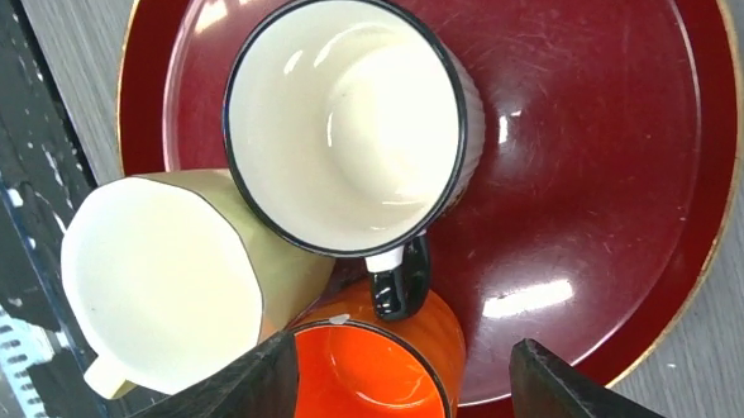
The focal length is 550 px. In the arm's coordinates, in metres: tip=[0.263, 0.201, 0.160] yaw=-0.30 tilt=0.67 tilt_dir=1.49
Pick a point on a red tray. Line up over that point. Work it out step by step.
Red tray: pixel (575, 243)
Going straight down, the gripper lands at: (453, 255)
Offset right in the image ~ 0.061 m
Offset up in the image ~ 0.008 m
Image right, in the arm's axes = (cos(yaw), sin(yaw)) = (cos(-0.30), sin(-0.30)) = (0.955, -0.296)
Image up, in the arm's axes = (-sin(yaw), cos(yaw)) = (0.296, 0.955)
Move = offset right * image right + offset up * image up = 0.061 * (0.955, -0.296) + 0.008 * (0.296, 0.955) = (0.061, -0.010) m
Target = tip + move = (0.263, 0.201) + (0.061, -0.010) = (0.324, 0.191) m
Distance to move = sqrt(0.061**2 + (-0.010)**2) = 0.062 m
Already lined up (within 0.02 m)? 0.062 >= 0.02, so no
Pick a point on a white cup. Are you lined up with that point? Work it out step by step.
White cup: pixel (354, 108)
Going straight down, the gripper lands at: (453, 255)
Offset right in the image ~ -0.025 m
Offset up in the image ~ 0.068 m
Image right, in the arm's axes = (cos(yaw), sin(yaw)) = (cos(-0.30), sin(-0.30)) = (0.955, -0.296)
Image up, in the arm's axes = (-sin(yaw), cos(yaw)) = (0.296, 0.955)
Move = offset right * image right + offset up * image up = -0.025 * (0.955, -0.296) + 0.068 * (0.296, 0.955) = (-0.004, 0.072) m
Target = tip + move = (0.263, 0.201) + (-0.004, 0.072) = (0.259, 0.273) m
Distance to move = sqrt((-0.004)**2 + 0.072**2) = 0.072 m
Lined up (within 0.02 m)? 0.072 >= 0.02, so no
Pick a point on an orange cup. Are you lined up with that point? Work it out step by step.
Orange cup: pixel (381, 370)
Going straight down, the gripper lands at: (453, 255)
Offset right in the image ~ -0.039 m
Offset up in the image ~ -0.064 m
Image right, in the arm's axes = (cos(yaw), sin(yaw)) = (cos(-0.30), sin(-0.30)) = (0.955, -0.296)
Image up, in the arm's axes = (-sin(yaw), cos(yaw)) = (0.296, 0.955)
Move = offset right * image right + offset up * image up = -0.039 * (0.955, -0.296) + (-0.064) * (0.296, 0.955) = (-0.056, -0.050) m
Target = tip + move = (0.263, 0.201) + (-0.056, -0.050) = (0.207, 0.151) m
Distance to move = sqrt((-0.056)**2 + (-0.050)**2) = 0.075 m
Lined up (within 0.02 m)? 0.075 >= 0.02, so no
